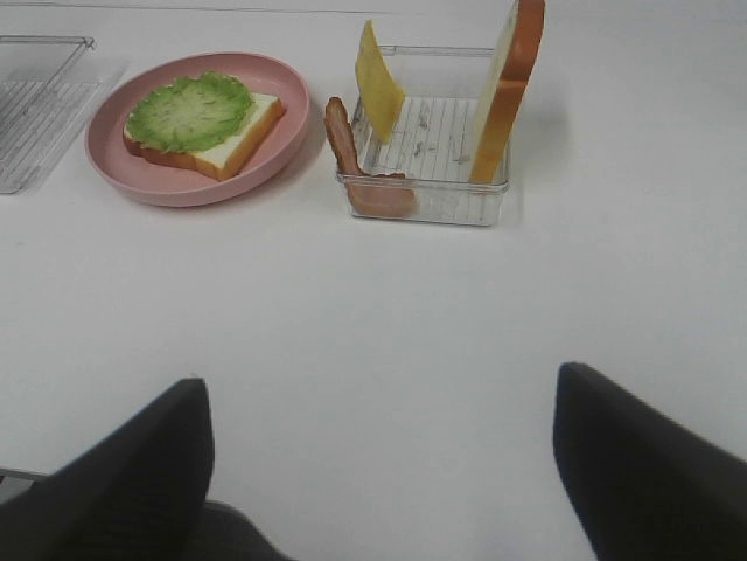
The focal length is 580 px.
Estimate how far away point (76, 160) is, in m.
0.55
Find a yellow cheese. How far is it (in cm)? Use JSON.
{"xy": [382, 98], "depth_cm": 54.0}
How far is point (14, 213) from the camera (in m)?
0.51
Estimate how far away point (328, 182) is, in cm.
51.3
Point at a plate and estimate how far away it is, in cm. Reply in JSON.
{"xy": [152, 184], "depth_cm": 51.6}
